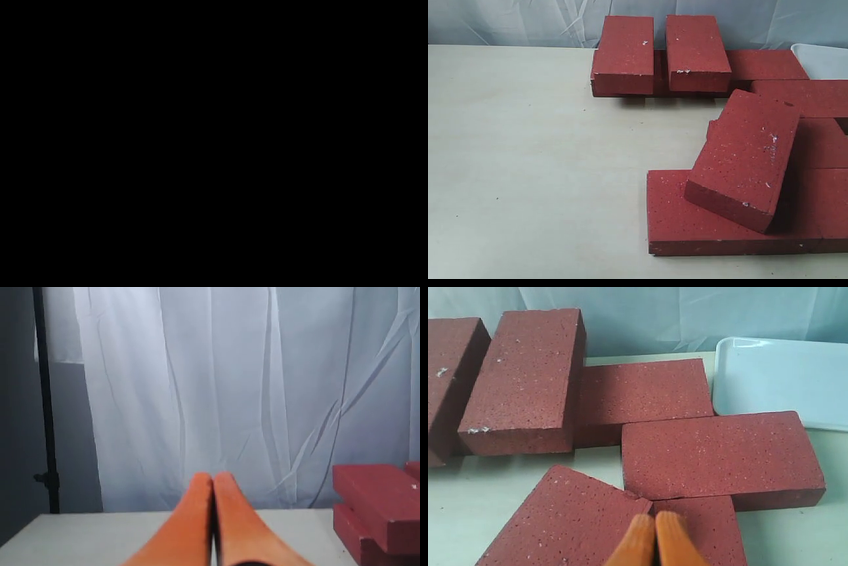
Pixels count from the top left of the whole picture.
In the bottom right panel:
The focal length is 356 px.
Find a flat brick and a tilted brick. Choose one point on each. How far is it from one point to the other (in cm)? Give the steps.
Flat brick: pixel (722, 460), depth ≈ 43.4 cm
Tilted brick: pixel (547, 554), depth ≈ 32.4 cm
Gap across the image ≈ 19.5 cm
Depth gap = 43.4 − 32.4 = 11.0 cm
Straight-line distance = √(gap across the image² + depth gap²) = √(19.5² + 11.0²) = 22.4 cm
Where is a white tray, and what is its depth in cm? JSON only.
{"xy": [800, 380], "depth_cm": 57.8}
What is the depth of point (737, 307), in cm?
59.3
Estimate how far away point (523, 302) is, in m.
0.577
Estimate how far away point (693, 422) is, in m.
0.471
